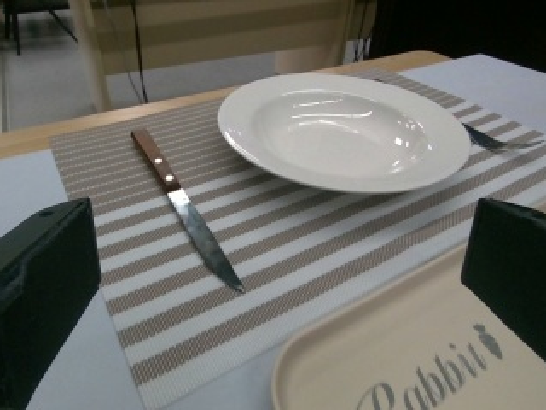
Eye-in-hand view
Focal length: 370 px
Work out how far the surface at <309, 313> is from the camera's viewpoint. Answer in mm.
217

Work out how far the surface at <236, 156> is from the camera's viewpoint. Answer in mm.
342

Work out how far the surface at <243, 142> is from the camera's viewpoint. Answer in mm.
295

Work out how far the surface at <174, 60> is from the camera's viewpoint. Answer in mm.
1513

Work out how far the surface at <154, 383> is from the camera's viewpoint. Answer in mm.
177

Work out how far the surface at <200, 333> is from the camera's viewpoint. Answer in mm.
200

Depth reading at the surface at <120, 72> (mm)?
1430

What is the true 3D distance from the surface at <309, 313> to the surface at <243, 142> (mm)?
144

